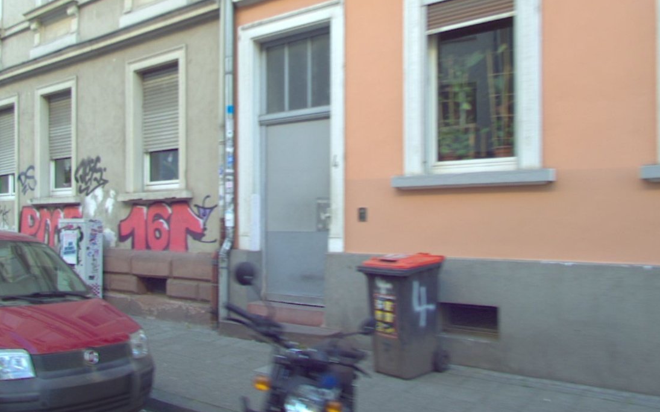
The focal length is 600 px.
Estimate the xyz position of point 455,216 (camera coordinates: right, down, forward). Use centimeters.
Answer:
(120, 10, 600)

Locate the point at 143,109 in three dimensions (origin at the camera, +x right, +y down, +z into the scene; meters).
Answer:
(-2.85, -1.44, 8.97)

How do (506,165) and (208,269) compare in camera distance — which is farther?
(208,269)

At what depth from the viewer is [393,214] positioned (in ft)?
20.9

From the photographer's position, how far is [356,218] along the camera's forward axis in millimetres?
6629

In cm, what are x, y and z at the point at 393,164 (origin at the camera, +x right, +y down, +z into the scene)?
(65, -42, 640)

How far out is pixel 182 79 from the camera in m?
8.24

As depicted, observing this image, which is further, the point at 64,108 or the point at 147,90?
the point at 64,108

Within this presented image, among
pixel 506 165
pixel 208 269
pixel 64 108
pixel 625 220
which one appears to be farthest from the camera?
pixel 64 108

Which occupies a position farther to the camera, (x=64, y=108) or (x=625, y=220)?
(x=64, y=108)

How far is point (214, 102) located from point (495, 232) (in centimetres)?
400

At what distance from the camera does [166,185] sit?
8.72m

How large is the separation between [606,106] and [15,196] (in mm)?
10002

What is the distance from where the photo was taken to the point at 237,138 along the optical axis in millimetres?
7605

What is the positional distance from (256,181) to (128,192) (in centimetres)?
239

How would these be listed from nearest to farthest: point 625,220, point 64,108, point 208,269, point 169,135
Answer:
1. point 625,220
2. point 208,269
3. point 169,135
4. point 64,108

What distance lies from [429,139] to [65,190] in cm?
700

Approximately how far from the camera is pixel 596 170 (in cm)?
534

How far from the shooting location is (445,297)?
18.6 ft

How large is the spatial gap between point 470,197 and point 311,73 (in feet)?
8.16

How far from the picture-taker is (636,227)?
516cm

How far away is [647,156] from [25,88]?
10031mm

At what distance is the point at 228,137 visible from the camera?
24.5 ft
